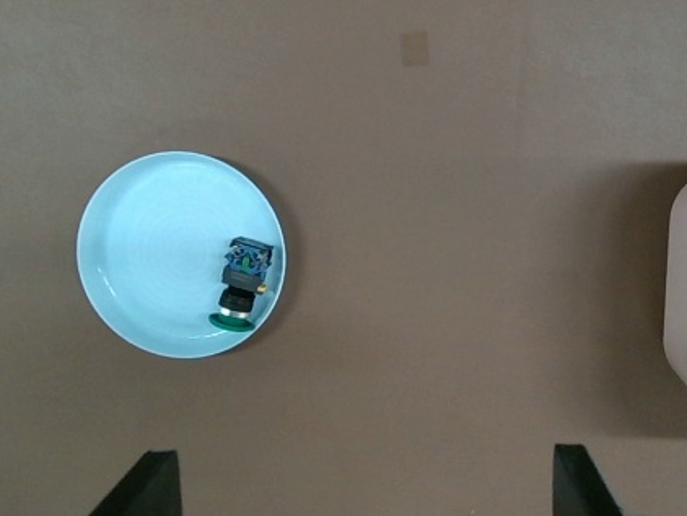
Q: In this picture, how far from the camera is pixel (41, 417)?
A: approximately 63.8cm
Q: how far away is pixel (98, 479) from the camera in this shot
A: approximately 64.3cm
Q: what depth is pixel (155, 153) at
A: approximately 58.0cm
